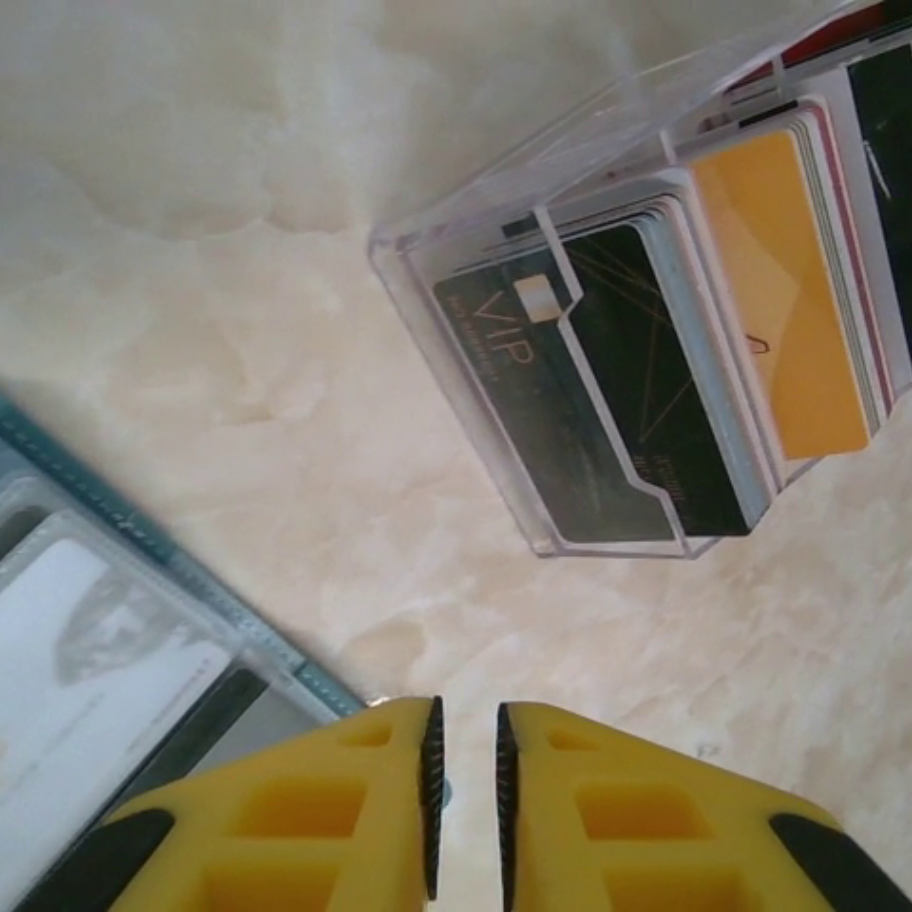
From the end effector fingertips to the credit cards seen at x=783, y=285 it is 13 cm.
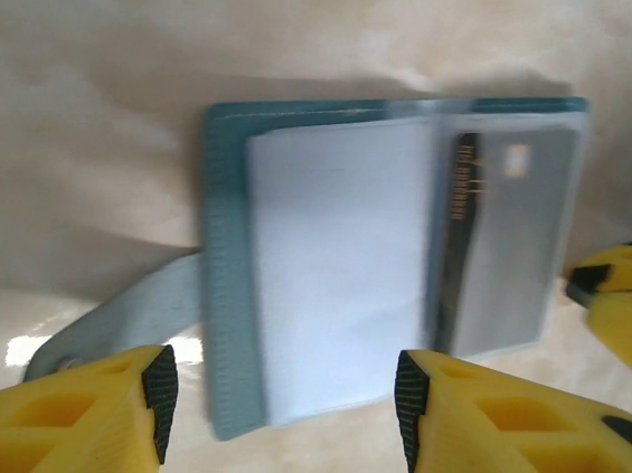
From the end effector fingertips to the grey credit card seen at x=509, y=239 it is 11 cm.
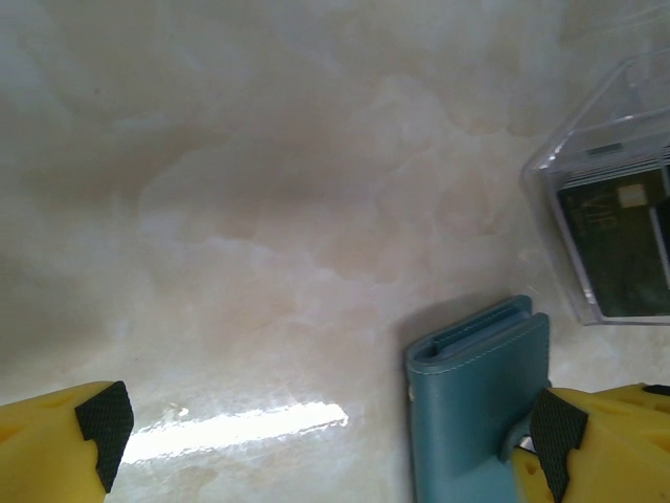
From the end effector fingertips to the dark credit card seen at x=620, y=246 it is 16 cm.
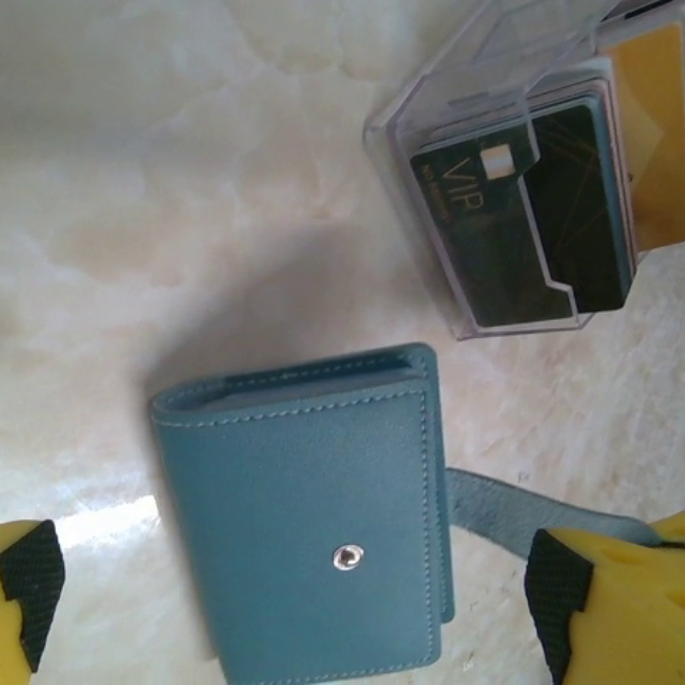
From the end effector fingertips to the dark card seen at x=514, y=214 it is 14 cm.
